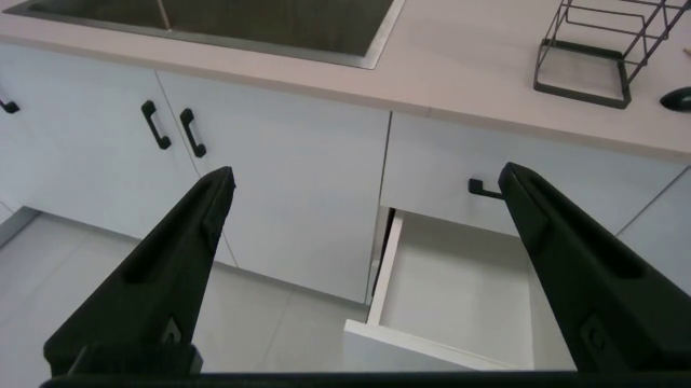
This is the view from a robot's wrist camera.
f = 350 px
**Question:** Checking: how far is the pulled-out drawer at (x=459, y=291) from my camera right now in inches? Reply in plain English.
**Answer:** 28.4 inches or so.

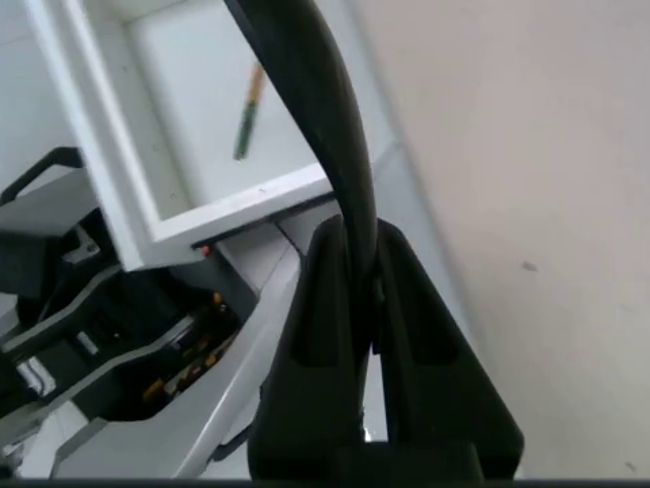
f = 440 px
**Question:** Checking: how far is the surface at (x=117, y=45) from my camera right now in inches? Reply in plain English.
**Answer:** 20.5 inches or so.

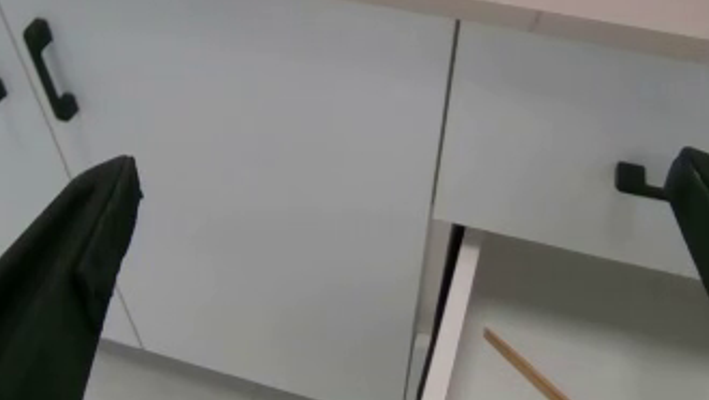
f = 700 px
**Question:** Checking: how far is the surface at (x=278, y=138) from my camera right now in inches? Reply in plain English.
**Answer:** 23.7 inches or so.

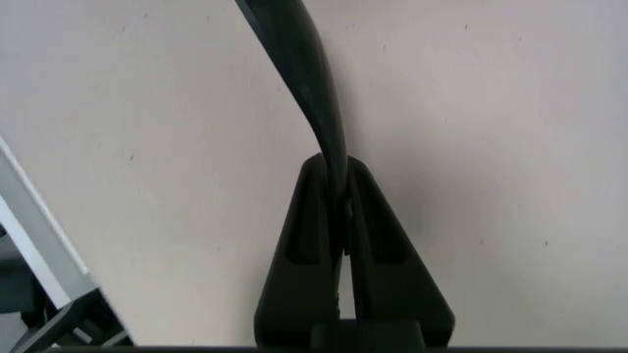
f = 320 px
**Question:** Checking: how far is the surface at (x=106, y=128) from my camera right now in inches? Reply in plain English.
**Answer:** 6.0 inches or so.

